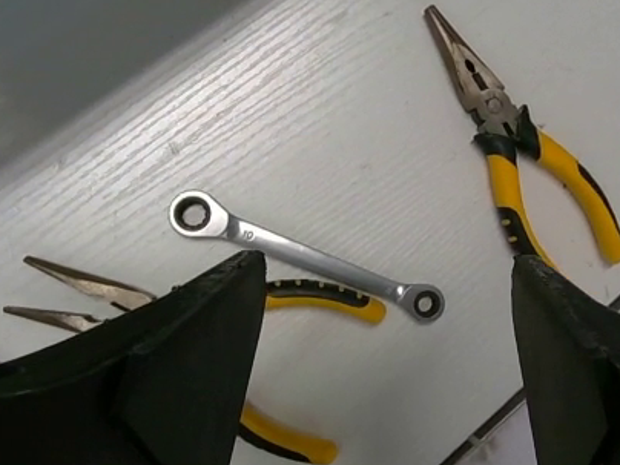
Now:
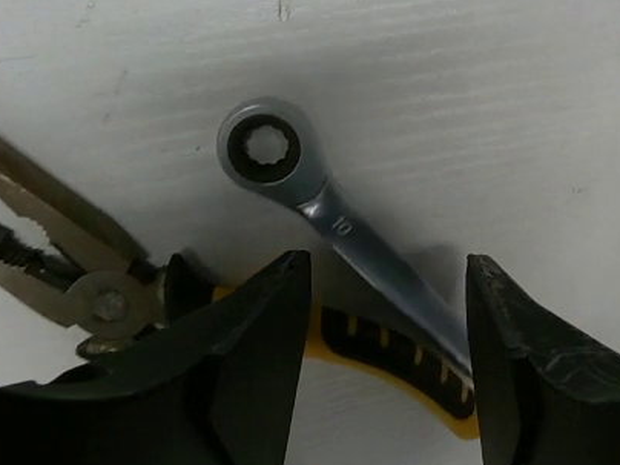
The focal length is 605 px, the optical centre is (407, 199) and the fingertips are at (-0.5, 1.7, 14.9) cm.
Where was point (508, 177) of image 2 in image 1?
[324, 177]
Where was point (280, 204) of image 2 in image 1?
[211, 238]
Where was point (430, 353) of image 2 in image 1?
[329, 283]
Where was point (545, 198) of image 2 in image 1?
[349, 178]
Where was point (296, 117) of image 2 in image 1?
[202, 194]
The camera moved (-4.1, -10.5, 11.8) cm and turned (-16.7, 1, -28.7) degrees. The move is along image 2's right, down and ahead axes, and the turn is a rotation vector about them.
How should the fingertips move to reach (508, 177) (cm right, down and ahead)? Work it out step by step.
Same point in image 1: (324, 177)
Lens distortion: small
With the camera's turn undone = (324, 177) rotated by (16.7, -1, 28.7) degrees = (376, -43)
Shift in y = -43 - 177 = -220 px
Pixels from centre = -43 - 199 = -242 px
Depth = (focal length * move down - pixels from centre * move ahead) / shift = (605 * (-10.5) - (-242) * 11.8) / (-220) = (-6352.5 - (-2855.6)) / (-220) = -3496.9 / (-220) = 15.9 cm
Right of the camera = (x - centre x) * depth / focal length = (508 - 407) * 15.9 / 605 = 2.7 cm
Down from the camera = (y - centre y) * depth / focal length = (177 - 199) * 15.9 / 605 = -0.6 cm
From the fingertips = (right, down, depth) - fingertips = (2.7, -0.6, 15.9) - (-0.5, 1.7, 14.9) = (3.2, -2.3, 1.0) cm
If I closed now, would that point be between the fingertips? no
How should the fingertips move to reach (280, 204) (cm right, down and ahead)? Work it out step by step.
Same point in image 1: (211, 238)
Lens distortion: small
With the camera's turn undone = (211, 238) rotated by (16.7, -1, 28.7) degrees = (241, -42)
Shift in y = -42 - 204 = -246 px
Pixels from centre = -42 - 199 = -241 px
Depth = (focal length * move down - pixels from centre * move ahead) / shift = (605 * (-10.5) - (-241) * 11.8) / (-246) = (-6352.5 - (-2843.8)) / (-246) = -3508.7 / (-246) = 14.3 cm
Right of the camera = (x - centre x) * depth / focal length = (280 - 407) * 14.3 / 605 = -3.0 cm
Down from the camera = (y - centre y) * depth / focal length = (204 - 199) * 14.3 / 605 = 0.1 cm
From the fingertips = (right, down, depth) - fingertips = (-3.0, 0.1, 14.3) - (-0.5, 1.7, 14.9) = (-2.5, -1.6, -0.6) cm
If I closed now, would that point be between the fingertips? maybe
